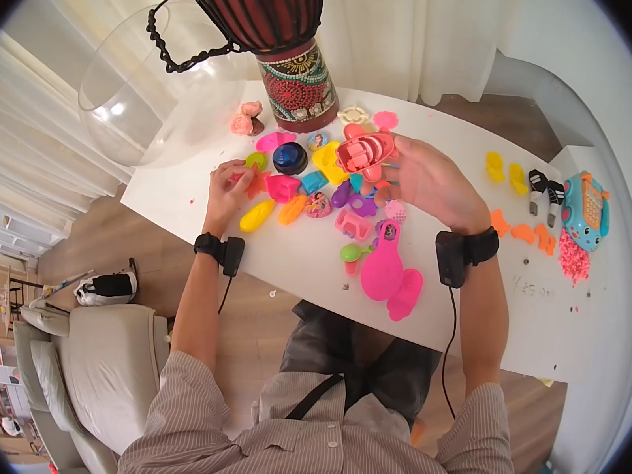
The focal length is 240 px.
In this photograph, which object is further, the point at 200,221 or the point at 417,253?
the point at 200,221

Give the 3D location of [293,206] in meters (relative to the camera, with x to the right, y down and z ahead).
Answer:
(-0.039, -0.055, 0.435)

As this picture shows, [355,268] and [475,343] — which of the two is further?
[355,268]

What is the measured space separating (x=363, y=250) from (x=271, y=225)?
171 millimetres

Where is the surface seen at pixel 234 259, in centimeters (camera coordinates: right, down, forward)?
(-14.6, 4.0, 41.9)

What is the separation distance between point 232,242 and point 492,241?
1.332 ft

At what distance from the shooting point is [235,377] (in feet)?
3.092

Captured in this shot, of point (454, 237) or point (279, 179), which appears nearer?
point (454, 237)

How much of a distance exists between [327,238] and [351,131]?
8.57 inches

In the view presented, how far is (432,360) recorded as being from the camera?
44.1 cm

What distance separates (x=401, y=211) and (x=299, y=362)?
0.387 metres

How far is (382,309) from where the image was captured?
0.378 m

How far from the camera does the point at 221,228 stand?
42.7 cm

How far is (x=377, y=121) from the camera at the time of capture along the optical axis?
461mm

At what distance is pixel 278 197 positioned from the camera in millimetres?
451

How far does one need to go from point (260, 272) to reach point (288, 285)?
0.056 meters

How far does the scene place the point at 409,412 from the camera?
0.376 metres

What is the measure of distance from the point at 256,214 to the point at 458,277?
0.340 m

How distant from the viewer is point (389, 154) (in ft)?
0.719

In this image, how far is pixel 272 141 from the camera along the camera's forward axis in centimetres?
48.3

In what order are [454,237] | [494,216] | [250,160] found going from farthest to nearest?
[250,160]
[494,216]
[454,237]

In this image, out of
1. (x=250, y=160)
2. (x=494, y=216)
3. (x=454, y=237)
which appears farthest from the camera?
(x=250, y=160)

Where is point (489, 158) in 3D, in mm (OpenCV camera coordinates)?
(364, -163, 395)
